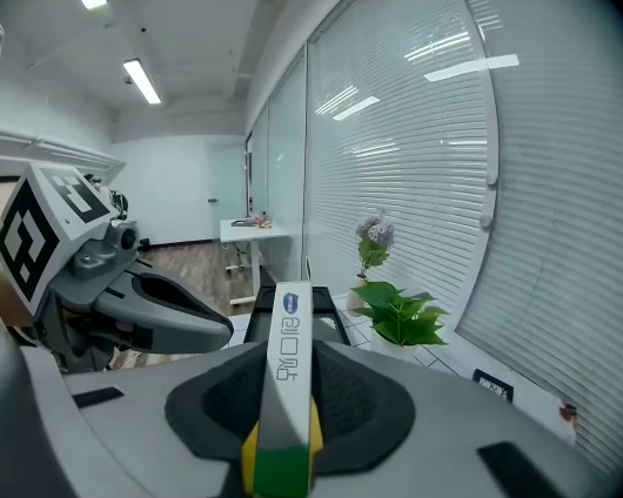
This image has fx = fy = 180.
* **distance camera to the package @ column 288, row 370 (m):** 0.082
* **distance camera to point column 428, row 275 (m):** 0.546
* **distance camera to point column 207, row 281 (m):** 2.263
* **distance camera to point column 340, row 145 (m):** 0.898
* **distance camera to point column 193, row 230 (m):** 3.584
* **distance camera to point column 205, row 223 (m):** 3.661
